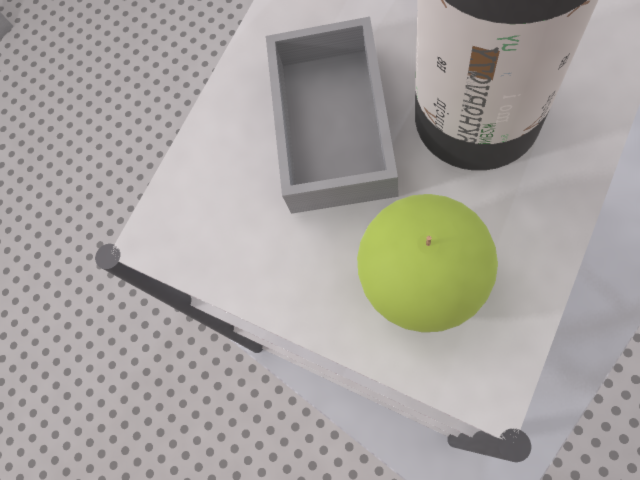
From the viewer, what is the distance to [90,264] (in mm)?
1847

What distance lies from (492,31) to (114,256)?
29.3cm

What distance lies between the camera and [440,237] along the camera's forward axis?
12.66 inches

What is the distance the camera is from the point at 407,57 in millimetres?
445

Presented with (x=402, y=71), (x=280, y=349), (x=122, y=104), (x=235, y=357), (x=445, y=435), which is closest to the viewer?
(x=402, y=71)

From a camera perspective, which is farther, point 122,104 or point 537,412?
point 122,104

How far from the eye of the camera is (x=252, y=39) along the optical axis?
46.9 centimetres

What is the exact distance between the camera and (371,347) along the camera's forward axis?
1.256 ft

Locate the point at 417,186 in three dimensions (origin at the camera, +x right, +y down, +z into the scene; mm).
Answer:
(67, -37, 412)

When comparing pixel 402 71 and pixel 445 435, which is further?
pixel 445 435

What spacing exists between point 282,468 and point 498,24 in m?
1.505

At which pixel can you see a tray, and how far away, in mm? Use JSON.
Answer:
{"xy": [330, 117], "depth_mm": 435}

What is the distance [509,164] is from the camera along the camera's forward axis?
0.408 metres

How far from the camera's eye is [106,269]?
1.397 ft

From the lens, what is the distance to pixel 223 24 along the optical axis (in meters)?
2.060

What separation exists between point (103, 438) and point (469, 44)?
167.6cm

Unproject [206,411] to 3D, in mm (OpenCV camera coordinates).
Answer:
(-315, 475, 1660)

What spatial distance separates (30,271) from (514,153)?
5.919ft
